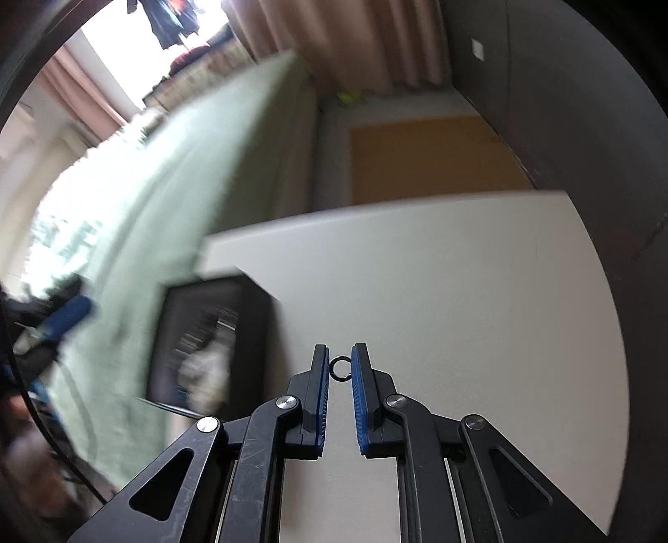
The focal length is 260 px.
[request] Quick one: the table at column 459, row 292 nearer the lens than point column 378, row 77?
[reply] Yes
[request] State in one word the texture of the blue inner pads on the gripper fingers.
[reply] Ridged
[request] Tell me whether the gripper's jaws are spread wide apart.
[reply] No, the jaws are nearly closed, with only a narrow gap between their tips.
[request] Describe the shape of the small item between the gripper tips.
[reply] A thin round ring
